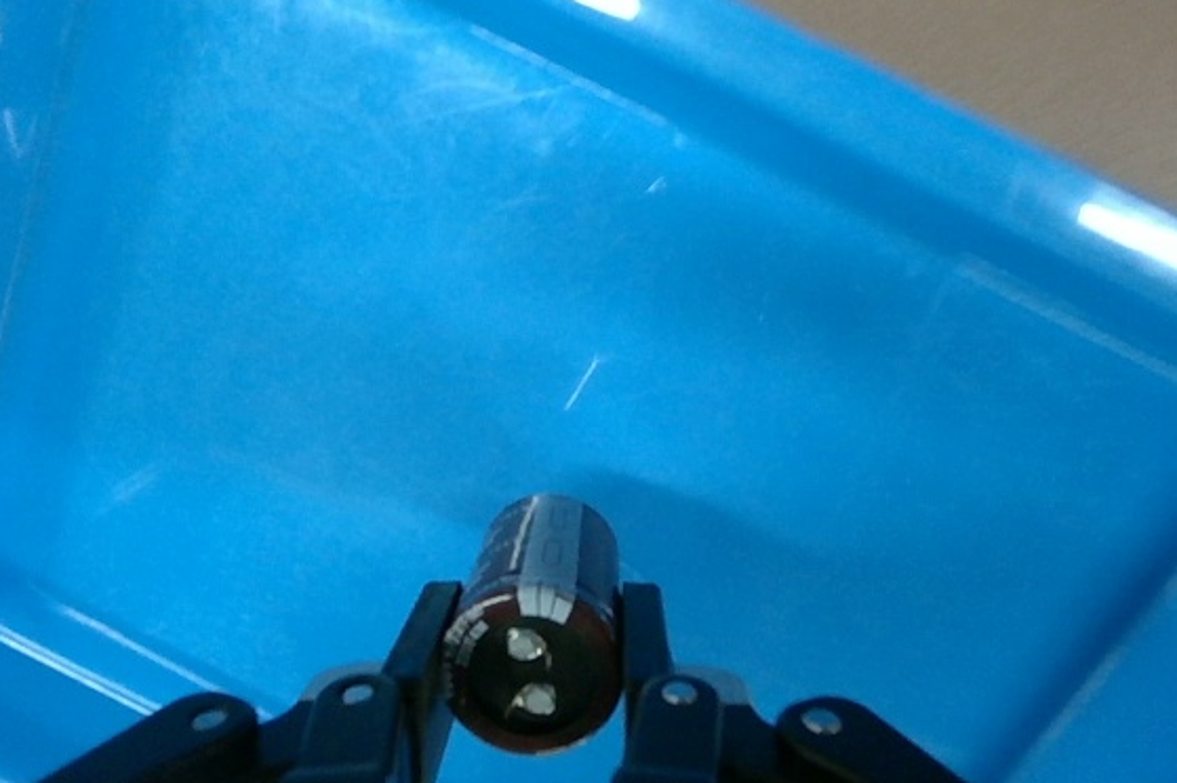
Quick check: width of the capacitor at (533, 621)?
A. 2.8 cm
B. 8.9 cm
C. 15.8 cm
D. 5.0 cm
A.

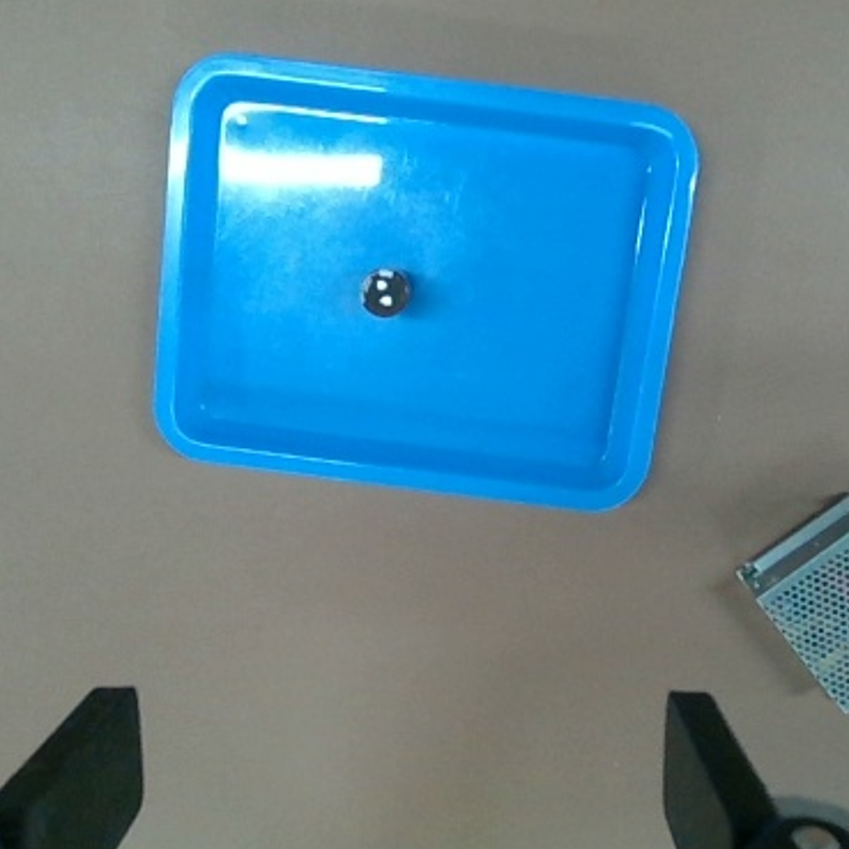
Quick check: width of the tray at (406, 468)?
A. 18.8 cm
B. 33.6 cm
B.

